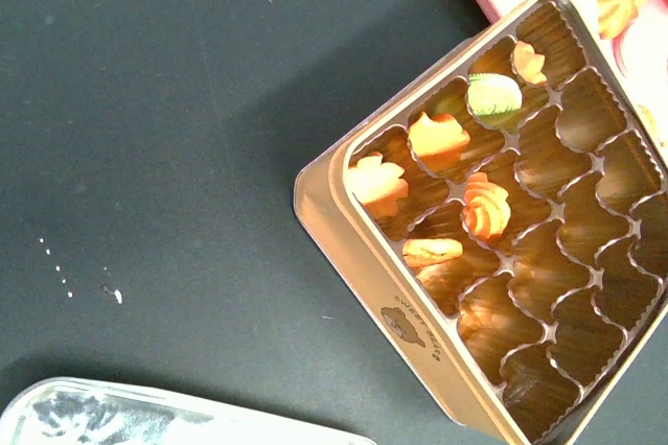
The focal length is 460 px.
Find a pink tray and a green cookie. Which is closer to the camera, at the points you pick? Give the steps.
Pink tray: pixel (640, 52), depth ≈ 33.0 cm
Green cookie: pixel (492, 91), depth ≈ 22.8 cm
Compare the depths: 22.8 < 33.0
Closer to the camera: green cookie
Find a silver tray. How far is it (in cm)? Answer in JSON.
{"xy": [151, 441], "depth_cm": 20.3}
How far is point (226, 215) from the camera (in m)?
0.226
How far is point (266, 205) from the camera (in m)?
0.233
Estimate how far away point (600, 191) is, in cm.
26.9
